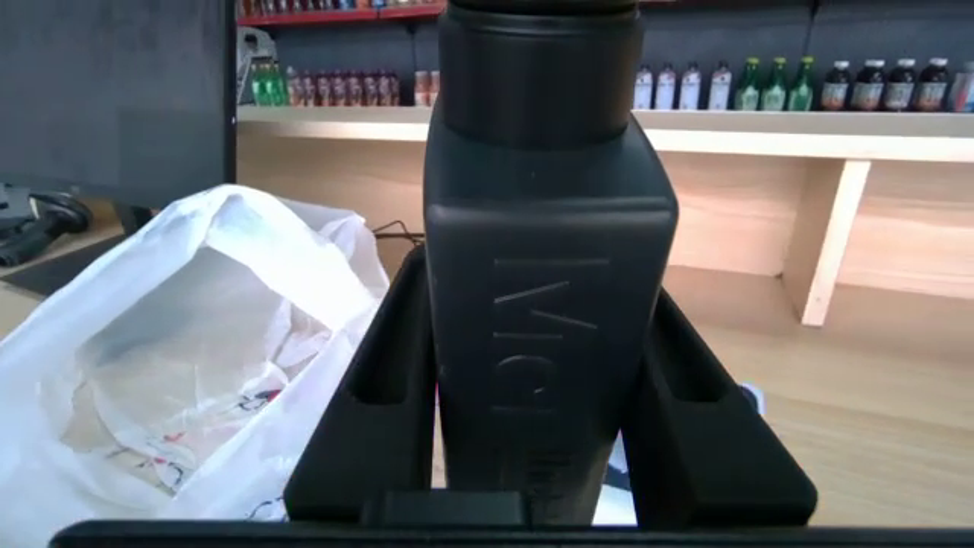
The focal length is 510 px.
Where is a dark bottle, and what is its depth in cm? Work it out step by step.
Location: (550, 200)
Edge pixels: (428, 263), (665, 263)
Size in pixels = 665 - 428 = 237 px
True size ≈ 3.2 cm
Distance = focal length · true size / size in pixels = 510 · 3.2 / 237 = 6.9 cm
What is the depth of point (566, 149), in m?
0.071
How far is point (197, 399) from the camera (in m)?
0.397
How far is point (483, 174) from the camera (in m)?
0.067
